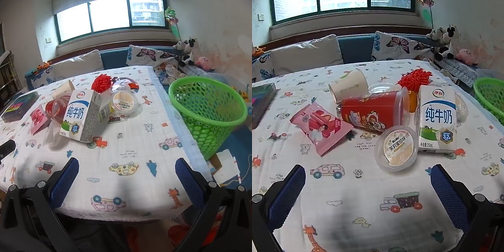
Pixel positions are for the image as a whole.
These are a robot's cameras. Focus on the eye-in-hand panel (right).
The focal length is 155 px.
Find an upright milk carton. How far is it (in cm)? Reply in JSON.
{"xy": [438, 118], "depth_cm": 22.5}
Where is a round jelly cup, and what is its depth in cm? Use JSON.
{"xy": [396, 149], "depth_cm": 21.6}
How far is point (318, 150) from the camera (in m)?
0.250
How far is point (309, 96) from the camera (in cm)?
43.0
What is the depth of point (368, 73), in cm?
54.7
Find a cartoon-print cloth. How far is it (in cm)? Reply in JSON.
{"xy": [341, 203], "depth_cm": 18.5}
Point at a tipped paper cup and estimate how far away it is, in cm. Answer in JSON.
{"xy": [348, 87], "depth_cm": 35.7}
